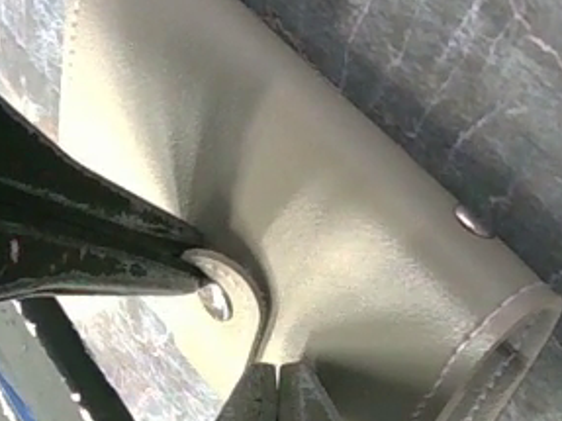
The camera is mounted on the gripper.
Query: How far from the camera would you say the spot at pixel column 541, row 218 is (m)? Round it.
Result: 0.12 m.
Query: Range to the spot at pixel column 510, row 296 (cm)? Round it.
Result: 12 cm.
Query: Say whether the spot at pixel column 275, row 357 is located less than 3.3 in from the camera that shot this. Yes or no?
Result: No.
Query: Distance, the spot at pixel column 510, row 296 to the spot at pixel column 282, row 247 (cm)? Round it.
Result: 4 cm.
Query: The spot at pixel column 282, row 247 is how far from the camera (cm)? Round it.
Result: 14 cm.
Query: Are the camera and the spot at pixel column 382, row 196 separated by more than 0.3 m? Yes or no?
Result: No.
